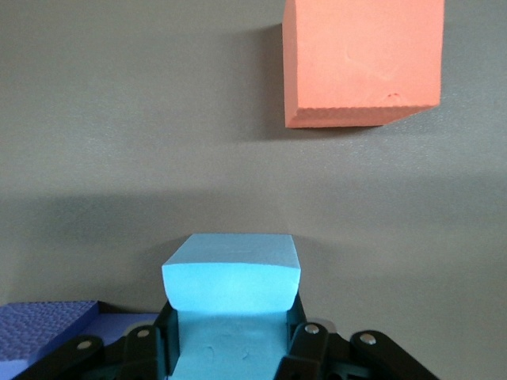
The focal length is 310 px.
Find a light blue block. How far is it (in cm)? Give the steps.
Location: (219, 273)
Edges: (162, 273), (299, 273)
Span in the image = 299 - 162 = 137 px
Actual span ~ 5.9 cm
Depth = focal length * actual span / span in the image = 310 * 5.9 / 137 = 13.4 cm
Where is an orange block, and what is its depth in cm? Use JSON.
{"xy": [363, 58], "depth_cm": 12.3}
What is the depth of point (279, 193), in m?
0.186
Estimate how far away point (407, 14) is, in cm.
12.1
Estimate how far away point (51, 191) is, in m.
0.188
